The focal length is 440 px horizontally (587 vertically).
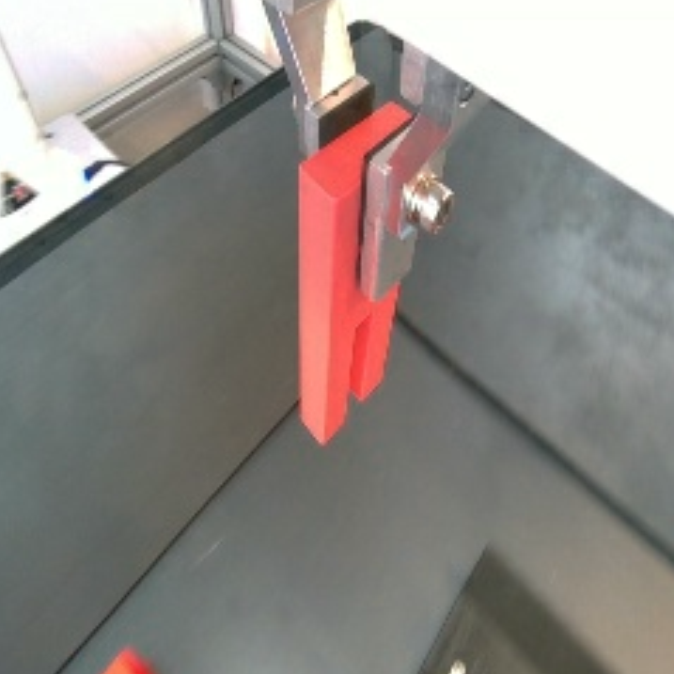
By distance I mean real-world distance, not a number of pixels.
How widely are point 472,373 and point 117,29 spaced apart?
75.8 centimetres

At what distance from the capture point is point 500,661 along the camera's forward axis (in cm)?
35.1

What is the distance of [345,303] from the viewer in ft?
0.481

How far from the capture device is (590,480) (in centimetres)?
42.1

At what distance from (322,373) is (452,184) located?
37.5 cm

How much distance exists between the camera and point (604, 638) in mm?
366

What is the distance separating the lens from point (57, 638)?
0.341m

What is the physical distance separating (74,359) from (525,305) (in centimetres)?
41.6

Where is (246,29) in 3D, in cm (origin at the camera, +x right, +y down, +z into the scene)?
(-17.8, -45.6, 86.6)

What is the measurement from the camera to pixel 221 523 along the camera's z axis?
407 millimetres

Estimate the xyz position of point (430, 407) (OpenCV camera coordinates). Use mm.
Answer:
(98, 56, 468)

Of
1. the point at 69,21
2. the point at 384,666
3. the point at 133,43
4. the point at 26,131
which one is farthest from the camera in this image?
the point at 133,43

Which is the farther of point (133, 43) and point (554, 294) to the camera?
point (133, 43)

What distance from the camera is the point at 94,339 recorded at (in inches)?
13.95

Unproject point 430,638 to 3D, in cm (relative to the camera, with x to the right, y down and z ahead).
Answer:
(7.7, 18.8, 36.5)

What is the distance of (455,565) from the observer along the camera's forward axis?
39.3 centimetres

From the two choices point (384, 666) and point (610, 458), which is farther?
point (610, 458)

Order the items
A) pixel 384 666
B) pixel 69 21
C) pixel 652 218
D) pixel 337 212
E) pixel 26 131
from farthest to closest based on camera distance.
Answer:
pixel 69 21, pixel 26 131, pixel 652 218, pixel 384 666, pixel 337 212

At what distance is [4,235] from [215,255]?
22.8 centimetres

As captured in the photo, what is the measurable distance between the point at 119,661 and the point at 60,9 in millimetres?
751

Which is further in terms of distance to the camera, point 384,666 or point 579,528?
point 579,528

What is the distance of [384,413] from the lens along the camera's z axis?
0.465m

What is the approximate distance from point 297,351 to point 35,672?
294 millimetres
